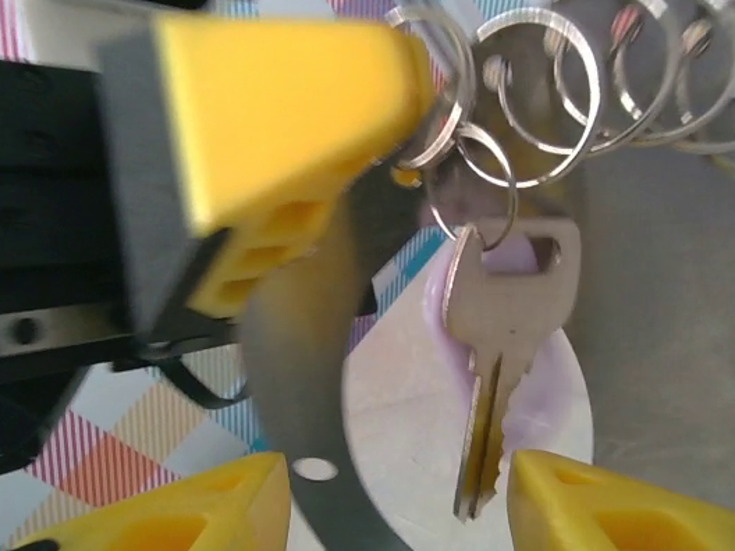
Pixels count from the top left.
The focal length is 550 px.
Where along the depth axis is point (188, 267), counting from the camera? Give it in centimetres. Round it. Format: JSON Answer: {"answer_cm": 9}
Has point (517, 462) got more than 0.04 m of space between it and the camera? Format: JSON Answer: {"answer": true}
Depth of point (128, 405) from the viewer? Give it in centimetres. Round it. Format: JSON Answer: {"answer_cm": 72}
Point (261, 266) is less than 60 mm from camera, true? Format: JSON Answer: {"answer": false}
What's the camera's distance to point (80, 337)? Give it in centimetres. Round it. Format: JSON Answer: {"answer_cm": 12}
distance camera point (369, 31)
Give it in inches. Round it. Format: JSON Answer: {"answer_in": 3}
